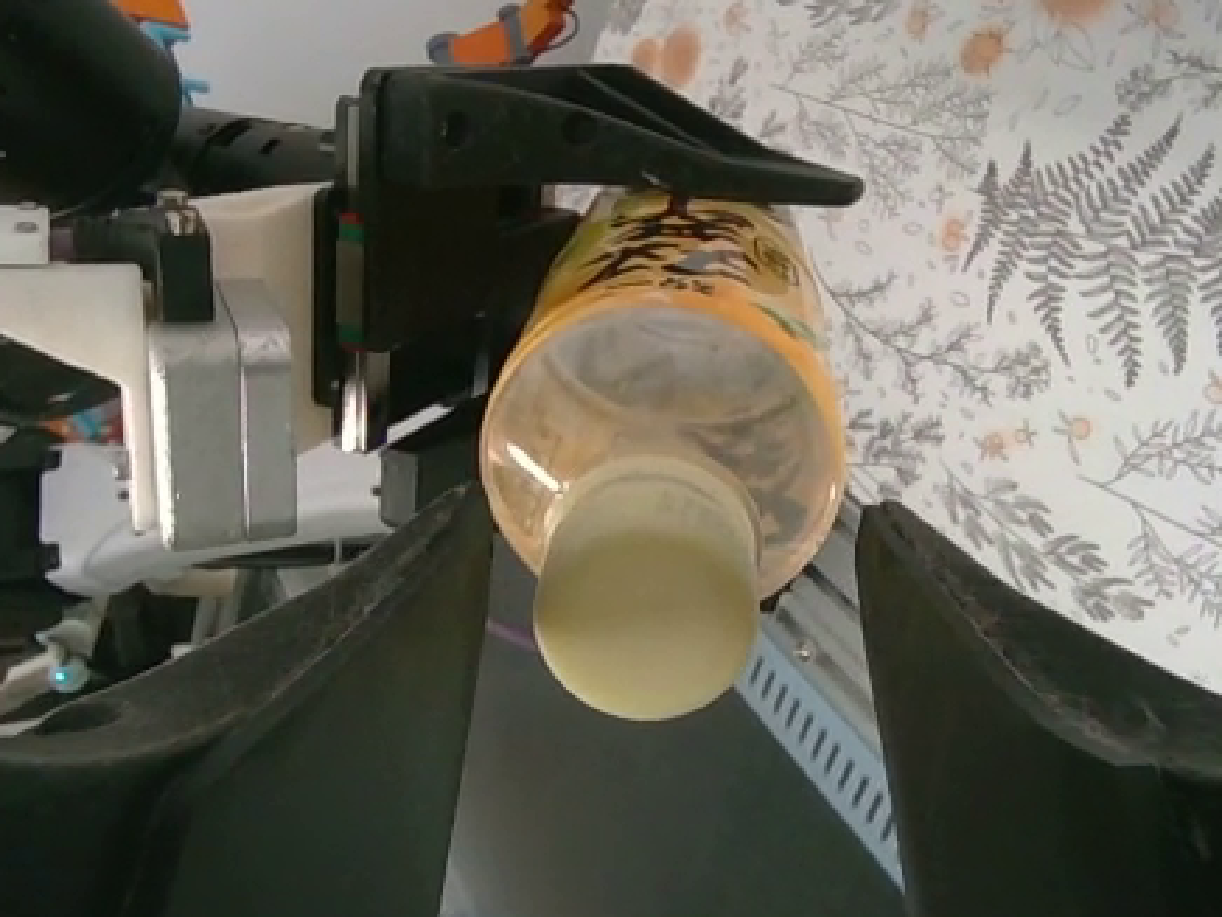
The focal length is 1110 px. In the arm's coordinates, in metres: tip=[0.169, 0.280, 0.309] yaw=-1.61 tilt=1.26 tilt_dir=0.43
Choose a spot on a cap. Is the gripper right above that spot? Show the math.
Cap: pixel (643, 598)
Spot straight below the gripper: (670, 513)
Offset right in the picture ≈ -0.002 m
Offset up in the picture ≈ -0.012 m
Picture right, in the arm's axes = (cos(yaw), sin(yaw)) = (cos(-1.61), sin(-1.61)) = (-0.039, -0.999)
Picture up, in the arm's axes = (-sin(yaw), cos(yaw)) = (0.999, -0.039)
Move = offset right × picture right + offset up × picture up = -0.002 × (-0.039, -0.999) + (-0.012) × (0.999, -0.039) = (-0.012, 0.002) m
New position = tip + move = (0.169, 0.280) + (-0.012, 0.002) = (0.157, 0.282) m
Distance to move = √((-0.012)² + 0.002²) = 0.012 m
Lined up (within 0.02 m)? 0.012 < 0.02, so yes
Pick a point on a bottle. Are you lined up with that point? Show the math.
Bottle: pixel (662, 444)
Spot straight below the gripper: (670, 513)
Offset right in the picture ≈ -0.018 m
Offset up in the picture ≈ 0.010 m
Picture right, in the arm's axes = (cos(yaw), sin(yaw)) = (cos(-1.61), sin(-1.61)) = (-0.039, -0.999)
Picture up, in the arm's axes = (-sin(yaw), cos(yaw)) = (0.999, -0.039)
Move = offset right × picture right + offset up × picture up = -0.018 × (-0.039, -0.999) + 0.010 × (0.999, -0.039) = (0.011, 0.018) m
New position = tip + move = (0.169, 0.280) + (0.011, 0.018) = (0.180, 0.298) m
Distance to move = √(0.011² + 0.018²) = 0.021 m
Lined up (within 0.02 m)? 0.021 ≥ 0.02, so no
